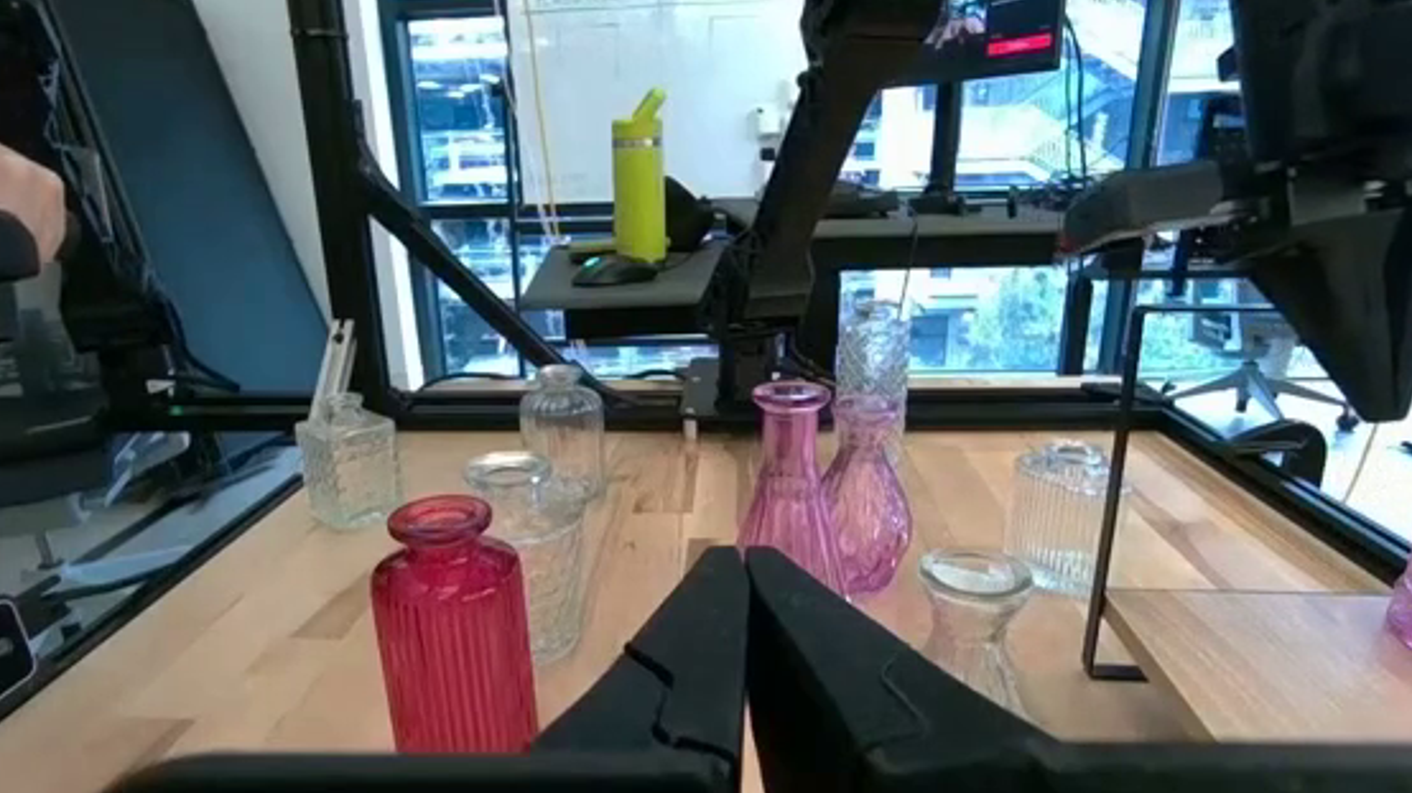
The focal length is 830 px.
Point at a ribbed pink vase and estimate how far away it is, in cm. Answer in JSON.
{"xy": [786, 523], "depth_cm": 38.4}
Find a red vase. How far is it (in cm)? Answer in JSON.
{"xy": [444, 587], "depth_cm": 27.3}
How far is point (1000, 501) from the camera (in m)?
0.604
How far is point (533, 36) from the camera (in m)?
3.066
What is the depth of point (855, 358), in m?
0.464
